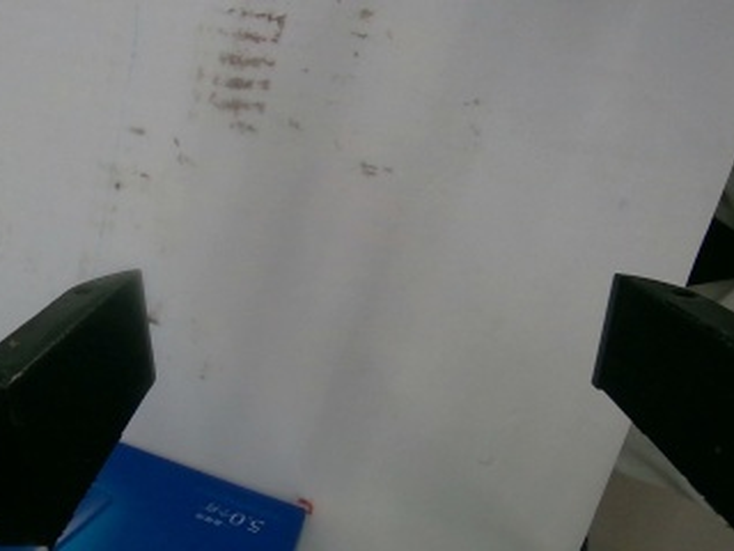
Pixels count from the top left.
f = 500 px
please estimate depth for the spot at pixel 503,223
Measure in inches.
9.9 in
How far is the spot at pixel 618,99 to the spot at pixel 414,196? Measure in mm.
104 mm
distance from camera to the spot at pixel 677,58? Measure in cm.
23.9 cm
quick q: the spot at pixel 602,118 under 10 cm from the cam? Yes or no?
no
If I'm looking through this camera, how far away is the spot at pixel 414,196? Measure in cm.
25.3 cm
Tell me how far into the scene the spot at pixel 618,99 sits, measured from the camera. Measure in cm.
24.3 cm
